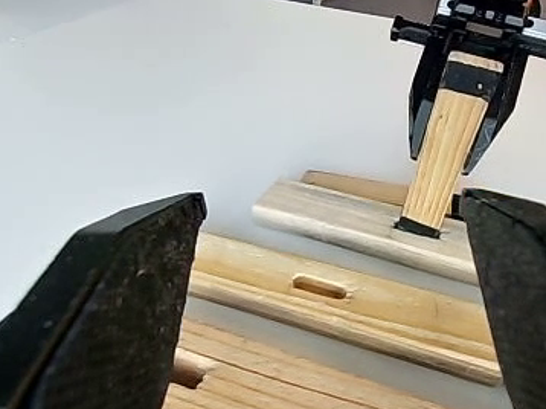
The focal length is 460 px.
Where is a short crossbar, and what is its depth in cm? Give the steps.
Pixel: (447, 147)
Edges: (411, 231), (479, 57)
Apparent span = √((479 - 411)² + (231 - 57)²) = 187 px
Physical span ≈ 10.5 cm
Distance from the camera = focal length · physical span / apparent span = 460 · 10.5 / 187 = 25.8 cm
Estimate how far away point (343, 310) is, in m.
0.237
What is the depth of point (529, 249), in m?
0.071
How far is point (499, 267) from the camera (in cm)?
8.1
